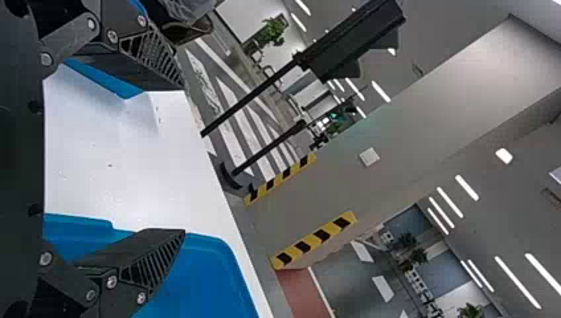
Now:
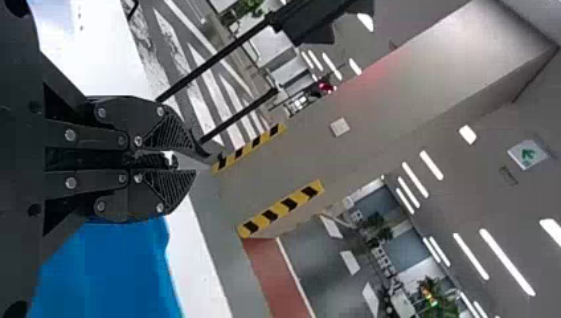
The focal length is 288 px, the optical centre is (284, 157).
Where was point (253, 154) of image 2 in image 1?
[284, 185]
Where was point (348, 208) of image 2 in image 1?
[378, 230]
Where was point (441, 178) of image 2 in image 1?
[476, 199]
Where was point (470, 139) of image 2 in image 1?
[506, 159]
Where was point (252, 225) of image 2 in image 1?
[285, 257]
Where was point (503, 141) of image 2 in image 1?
[543, 162]
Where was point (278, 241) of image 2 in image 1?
[310, 270]
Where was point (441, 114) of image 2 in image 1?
[474, 141]
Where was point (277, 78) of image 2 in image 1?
[299, 101]
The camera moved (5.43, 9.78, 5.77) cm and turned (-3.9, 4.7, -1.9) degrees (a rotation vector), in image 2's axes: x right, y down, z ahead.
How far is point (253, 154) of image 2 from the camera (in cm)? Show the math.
In image 1: (284, 185)
Lens distortion: small
Without the rotation = (284, 185) rotated by (3.9, -4.7, 1.9) degrees = (260, 165)
Parallax in y = 165 − 154 = 11 px
Pixels from centre = 165 − 157 = 8 px
Depth = (focal length × move down − pixels from centre × move ahead) ÷ parallax = (288 × 9.78 − 8 × 5.77) ÷ 11 = (2816.64 − 46.16) ÷ 11 = 2770.48 ÷ 11 = 251.9 cm
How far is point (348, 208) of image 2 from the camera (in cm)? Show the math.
In image 1: (378, 230)
Lens distortion: small
Without the rotation = (378, 230) rotated by (3.9, -4.7, 1.9) degrees = (349, 211)
Parallax in y = 211 − 208 = 3 px, too small to triangulate
Depth by eye ≈ 1094.4 cm
